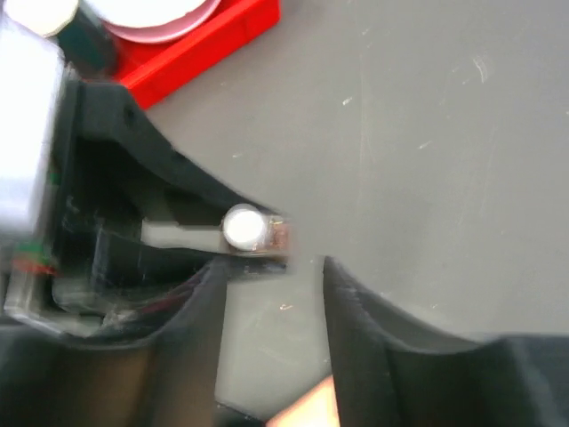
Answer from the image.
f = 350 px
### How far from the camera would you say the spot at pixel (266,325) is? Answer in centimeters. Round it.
The depth is 41 centimeters.

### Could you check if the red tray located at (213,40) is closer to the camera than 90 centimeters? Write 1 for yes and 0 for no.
1

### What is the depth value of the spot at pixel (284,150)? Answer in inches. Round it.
That's 18 inches.

